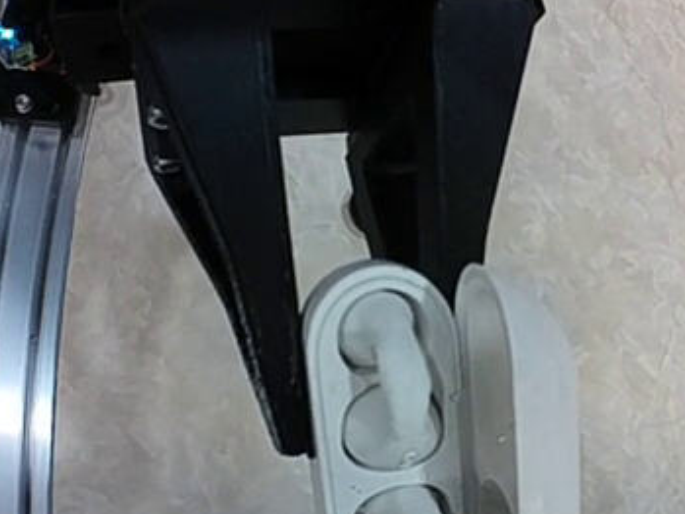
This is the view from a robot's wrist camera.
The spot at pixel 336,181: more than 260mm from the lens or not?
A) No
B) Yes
B
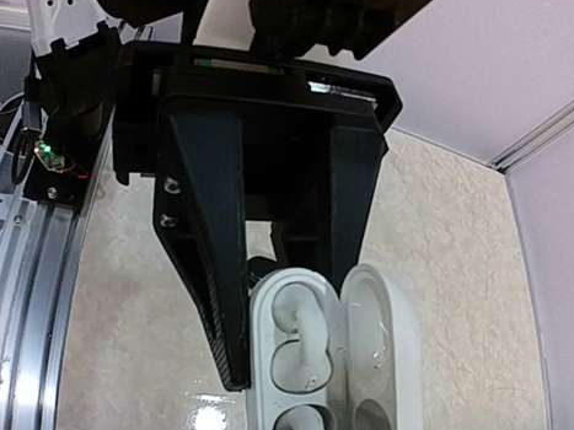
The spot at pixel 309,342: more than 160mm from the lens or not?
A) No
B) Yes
A
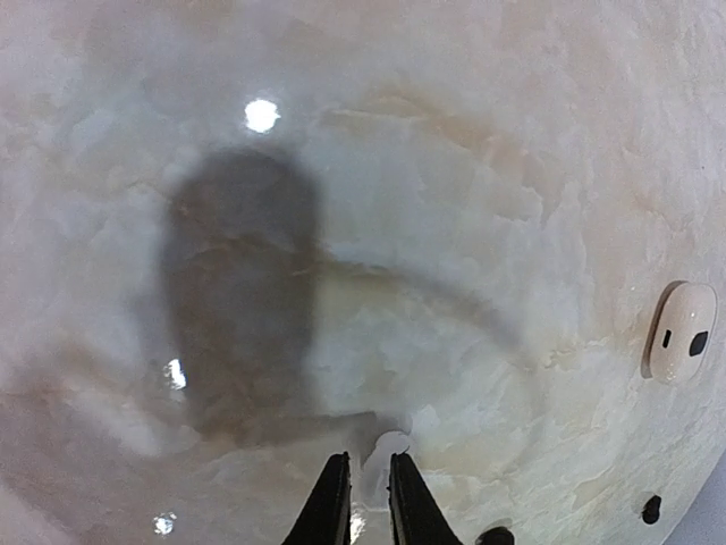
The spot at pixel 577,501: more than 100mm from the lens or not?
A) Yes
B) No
A
